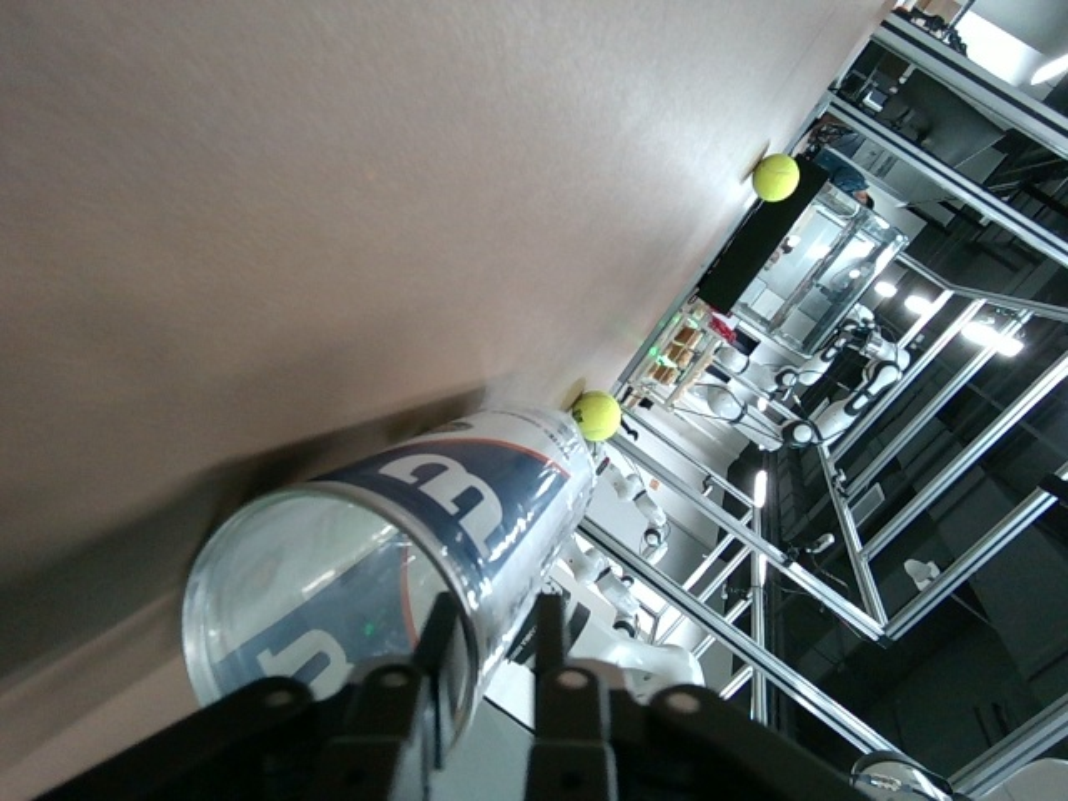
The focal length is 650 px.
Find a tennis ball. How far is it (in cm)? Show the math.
Pixel: (776, 176)
Opposite edges: (775, 154), (775, 201)
Span in pixels = 201 - 154 = 47 px
Physical span ~ 6.6 cm
Distance = focal length * physical span / span in pixels = 650 * 6.6 / 47 = 91.3 cm
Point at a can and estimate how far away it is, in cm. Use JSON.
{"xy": [317, 583], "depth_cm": 19.6}
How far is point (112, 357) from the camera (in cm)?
8.7
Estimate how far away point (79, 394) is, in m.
0.086
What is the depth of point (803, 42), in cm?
51.6
